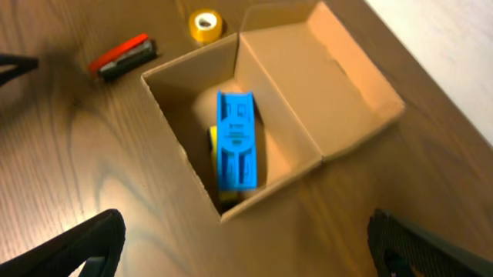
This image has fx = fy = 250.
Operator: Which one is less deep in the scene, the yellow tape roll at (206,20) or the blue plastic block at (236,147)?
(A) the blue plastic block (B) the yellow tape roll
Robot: A
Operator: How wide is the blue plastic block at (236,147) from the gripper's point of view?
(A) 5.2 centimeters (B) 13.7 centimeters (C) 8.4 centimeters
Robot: A
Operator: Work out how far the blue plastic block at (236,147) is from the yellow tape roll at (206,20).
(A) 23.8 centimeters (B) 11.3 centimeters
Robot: A
